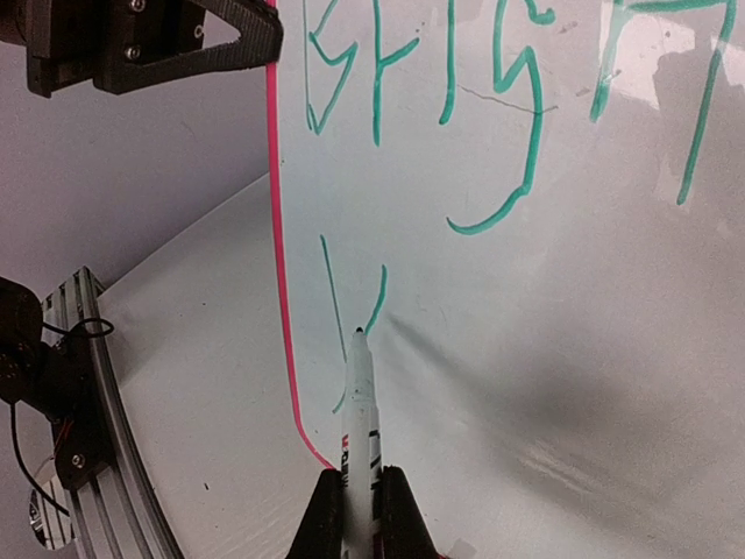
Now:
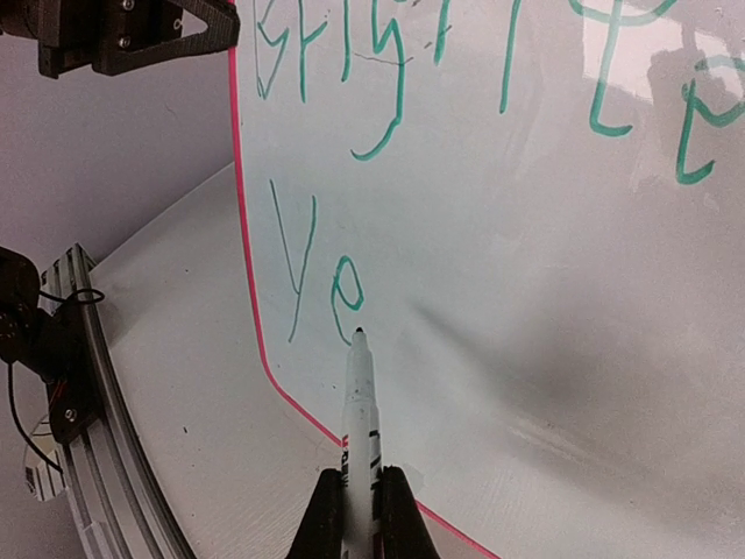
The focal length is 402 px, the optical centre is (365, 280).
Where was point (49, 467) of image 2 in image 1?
[59, 514]
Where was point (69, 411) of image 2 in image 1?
[76, 457]
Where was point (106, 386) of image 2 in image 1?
[117, 430]
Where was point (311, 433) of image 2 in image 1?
hidden
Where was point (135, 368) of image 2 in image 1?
[149, 412]
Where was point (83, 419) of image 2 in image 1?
[92, 467]
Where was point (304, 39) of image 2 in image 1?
[381, 59]
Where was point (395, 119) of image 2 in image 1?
[521, 187]
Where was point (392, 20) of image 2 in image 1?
[527, 49]
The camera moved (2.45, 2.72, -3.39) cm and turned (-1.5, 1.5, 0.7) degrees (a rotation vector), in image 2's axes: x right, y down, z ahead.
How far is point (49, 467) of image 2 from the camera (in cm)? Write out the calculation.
Match in image 1: (59, 514)
Lens distortion: too large to triangulate
Depth by eye: about 28.9 cm
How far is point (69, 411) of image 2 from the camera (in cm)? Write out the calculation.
Match in image 1: (76, 457)
Lens distortion: too large to triangulate
Depth by eye: about 30.8 cm
